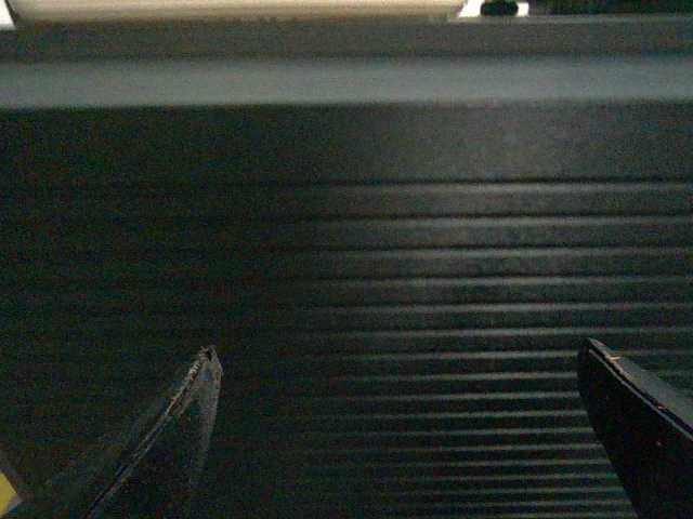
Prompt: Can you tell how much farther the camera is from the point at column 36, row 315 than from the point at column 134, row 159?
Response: 5.4 cm

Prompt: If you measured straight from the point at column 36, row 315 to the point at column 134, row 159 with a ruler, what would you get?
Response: 14.8 cm

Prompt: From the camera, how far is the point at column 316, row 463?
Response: 37.9 cm

